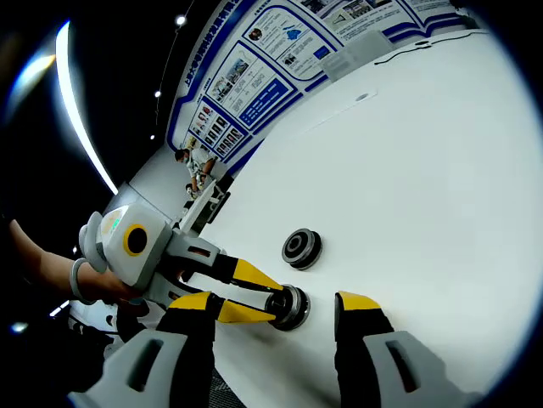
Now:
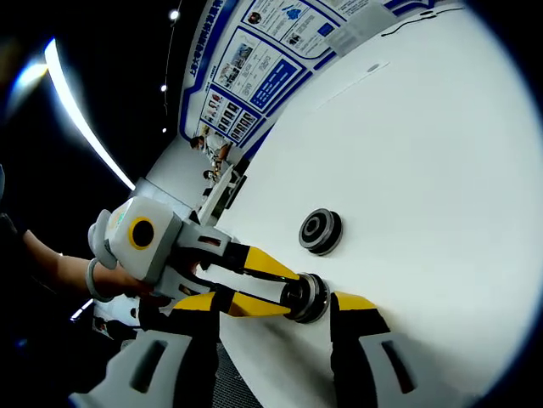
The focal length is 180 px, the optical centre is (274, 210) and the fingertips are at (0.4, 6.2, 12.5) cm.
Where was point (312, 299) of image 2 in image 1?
[294, 308]
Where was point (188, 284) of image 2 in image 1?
[178, 291]
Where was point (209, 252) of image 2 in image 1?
[199, 262]
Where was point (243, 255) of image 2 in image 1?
[232, 266]
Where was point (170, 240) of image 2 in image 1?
[161, 248]
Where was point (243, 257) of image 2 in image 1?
[232, 268]
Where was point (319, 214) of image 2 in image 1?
[301, 233]
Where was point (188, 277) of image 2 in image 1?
[178, 285]
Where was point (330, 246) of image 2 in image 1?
[310, 261]
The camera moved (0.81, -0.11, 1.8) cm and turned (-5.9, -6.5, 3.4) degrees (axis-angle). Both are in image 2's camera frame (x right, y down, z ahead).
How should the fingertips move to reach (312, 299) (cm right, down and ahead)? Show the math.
Match in image 1: (294, 308)
Lens distortion: too large to triangulate
Depth ≈ 11.8 cm
Right of the camera ≈ 2.8 cm
Down from the camera ≈ 6.5 cm
From the fingertips = (right, down, depth) - fingertips = (2.8, 6.5, 11.8) - (0.4, 6.2, 12.5) = (2.4, 0.3, -0.7) cm
If I closed now, would that point be between the fingertips? maybe
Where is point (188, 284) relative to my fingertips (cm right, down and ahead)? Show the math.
Match in image 1: (178, 291)
Lens distortion: too large to triangulate
Depth ≈ 13.7 cm
Right of the camera ≈ -7.6 cm
Down from the camera ≈ 6.6 cm
From the fingertips = (right, down, depth) - fingertips = (-7.6, 6.6, 13.7) - (0.4, 6.2, 12.5) = (-8.0, 0.4, 1.2) cm
If I closed now, would that point be between the fingertips? no
